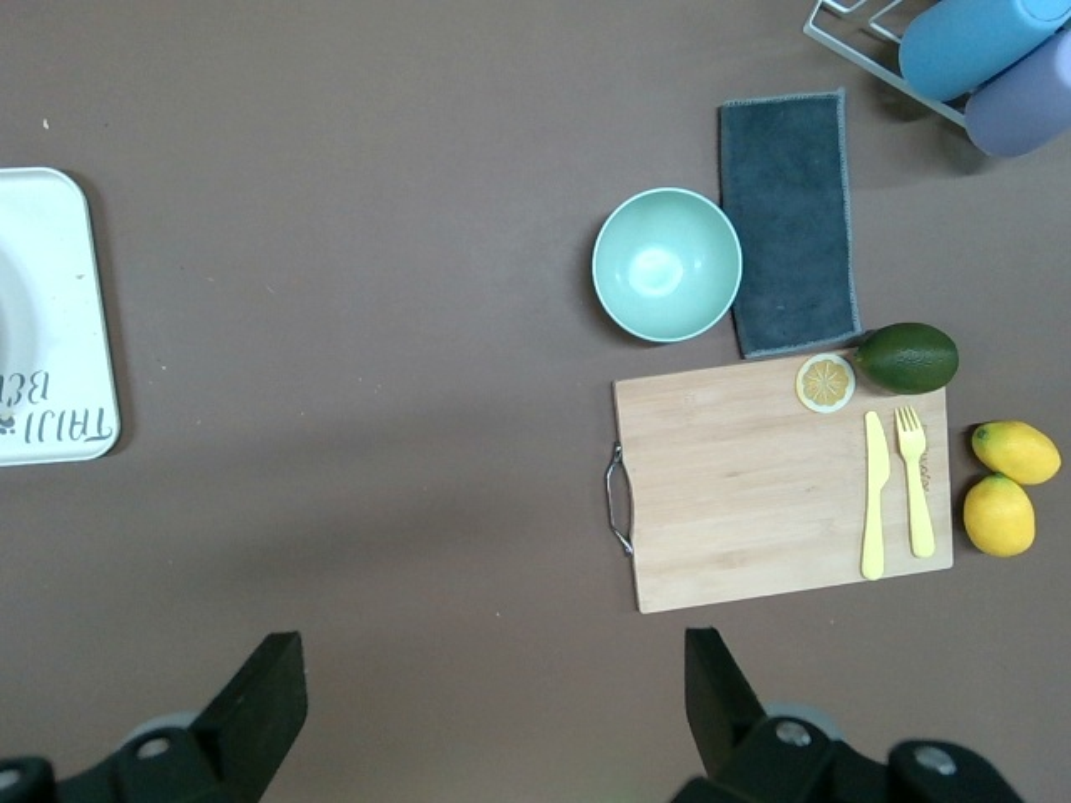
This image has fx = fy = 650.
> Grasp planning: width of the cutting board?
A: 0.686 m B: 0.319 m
B
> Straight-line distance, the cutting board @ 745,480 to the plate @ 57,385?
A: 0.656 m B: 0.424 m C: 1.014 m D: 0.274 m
A
